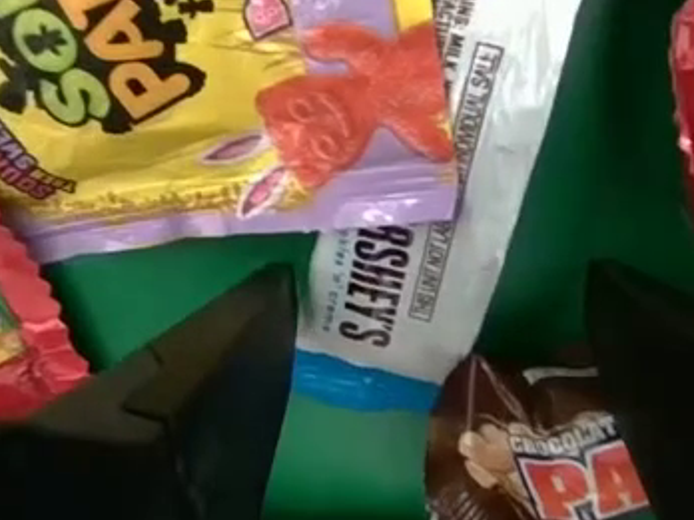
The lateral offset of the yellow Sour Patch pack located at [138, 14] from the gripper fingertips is 4 centimetres to the left.
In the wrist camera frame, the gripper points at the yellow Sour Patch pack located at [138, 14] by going up.
